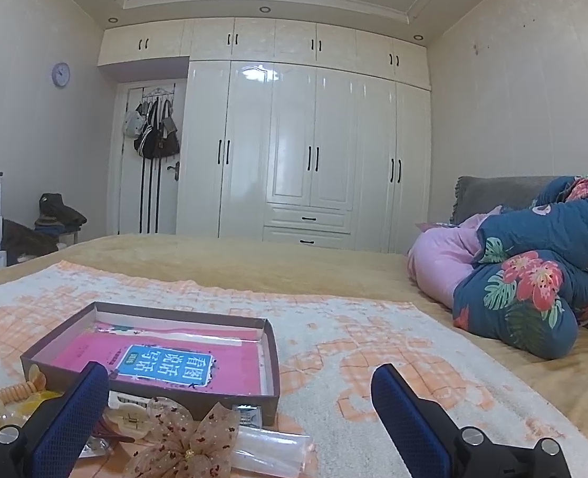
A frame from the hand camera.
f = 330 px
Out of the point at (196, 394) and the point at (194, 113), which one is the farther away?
The point at (194, 113)
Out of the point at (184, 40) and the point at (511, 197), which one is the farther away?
The point at (184, 40)
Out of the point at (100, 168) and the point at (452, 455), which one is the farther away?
The point at (100, 168)
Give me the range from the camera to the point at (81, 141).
2.52 m
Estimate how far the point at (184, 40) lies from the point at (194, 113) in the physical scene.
0.82 m
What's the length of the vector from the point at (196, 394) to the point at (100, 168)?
3.46 m
